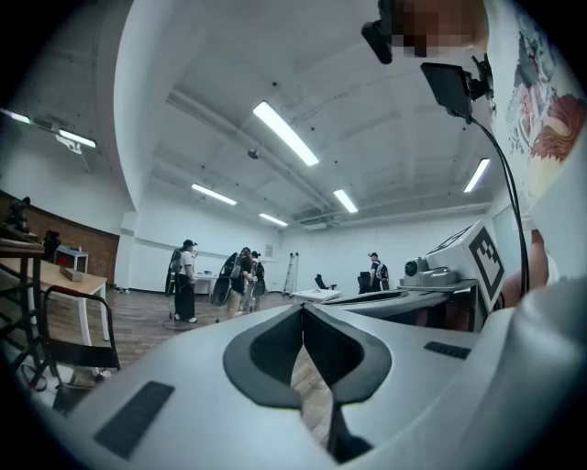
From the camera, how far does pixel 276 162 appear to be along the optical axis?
3.134 metres

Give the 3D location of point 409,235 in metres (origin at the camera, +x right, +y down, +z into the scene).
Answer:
(3.545, 0.029, 3.775)

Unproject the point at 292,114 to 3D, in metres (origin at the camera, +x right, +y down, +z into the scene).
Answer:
(-0.116, -2.045, 1.923)

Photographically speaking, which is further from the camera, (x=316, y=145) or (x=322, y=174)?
(x=322, y=174)

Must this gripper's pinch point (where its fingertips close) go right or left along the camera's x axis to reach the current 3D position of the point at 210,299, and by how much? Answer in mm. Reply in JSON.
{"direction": "left", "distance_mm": 2767}

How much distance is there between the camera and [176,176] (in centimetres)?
310.0

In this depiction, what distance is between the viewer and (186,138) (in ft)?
7.018

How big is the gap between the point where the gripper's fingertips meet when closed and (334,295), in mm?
2605

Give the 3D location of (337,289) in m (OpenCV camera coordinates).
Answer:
(1.385, 2.006, 4.764)

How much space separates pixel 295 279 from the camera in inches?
231.16

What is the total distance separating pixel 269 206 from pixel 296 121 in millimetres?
3319

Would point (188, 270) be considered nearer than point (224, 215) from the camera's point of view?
Yes

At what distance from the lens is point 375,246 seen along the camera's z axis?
435.8 cm

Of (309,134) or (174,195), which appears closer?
(309,134)

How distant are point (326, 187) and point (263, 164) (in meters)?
2.025

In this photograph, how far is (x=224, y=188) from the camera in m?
3.673

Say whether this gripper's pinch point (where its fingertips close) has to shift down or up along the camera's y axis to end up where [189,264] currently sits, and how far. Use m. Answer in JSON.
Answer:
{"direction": "down", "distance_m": 0.480}

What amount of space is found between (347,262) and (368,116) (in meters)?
4.308

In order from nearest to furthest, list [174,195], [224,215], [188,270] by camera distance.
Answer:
[188,270] < [174,195] < [224,215]

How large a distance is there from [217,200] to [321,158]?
12.123ft

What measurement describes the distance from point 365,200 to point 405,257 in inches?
92.99

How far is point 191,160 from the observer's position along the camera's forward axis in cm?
277.0

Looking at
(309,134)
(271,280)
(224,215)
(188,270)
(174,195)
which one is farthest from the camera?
(271,280)

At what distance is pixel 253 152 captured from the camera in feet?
6.447

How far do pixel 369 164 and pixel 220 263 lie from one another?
5.670m

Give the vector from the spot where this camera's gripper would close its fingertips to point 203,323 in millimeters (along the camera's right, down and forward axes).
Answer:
(-1827, 1641, 1953)

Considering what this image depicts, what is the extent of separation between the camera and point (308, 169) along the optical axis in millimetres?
3402
